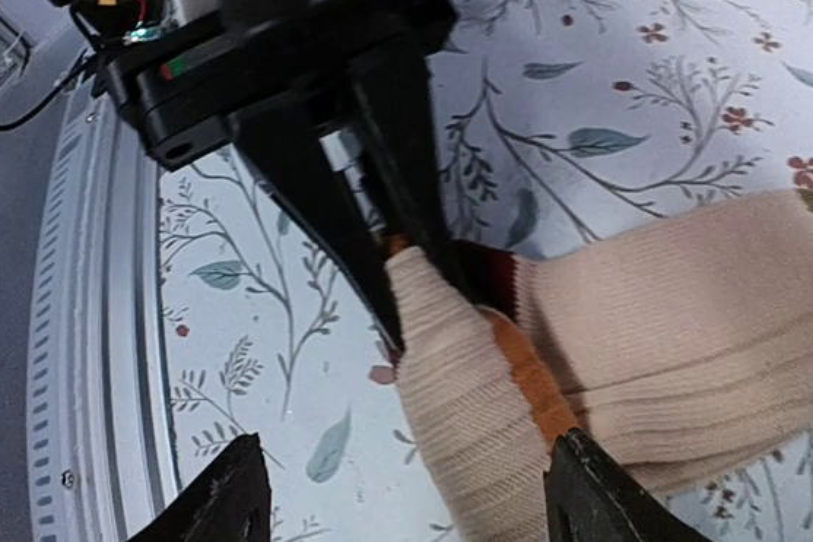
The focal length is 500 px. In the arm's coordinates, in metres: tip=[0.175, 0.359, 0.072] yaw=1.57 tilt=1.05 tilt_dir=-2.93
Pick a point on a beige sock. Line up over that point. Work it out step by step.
Beige sock: at (699, 336)
Going straight down, the gripper lands at: (439, 461)
Error right in the picture ≈ 0.074 m
Error up in the picture ≈ 0.026 m
Picture right, in the arm's axes = (cos(yaw), sin(yaw)) = (cos(1.57), sin(1.57)) = (0.001, 1.000)
Picture up, in the arm's axes = (-sin(yaw), cos(yaw)) = (-1.000, 0.001)
Move = error right · picture right + error up · picture up = 0.074 · (0.001, 1.000) + 0.026 · (-1.000, 0.001) = (-0.026, 0.074) m
Target = tip + move = (0.175, 0.359) + (-0.026, 0.074) = (0.149, 0.433) m
Distance to move = √((-0.026)² + 0.074²) = 0.078 m
Lined up before the move (within 0.02 m)? 0.078 ≥ 0.02, so no
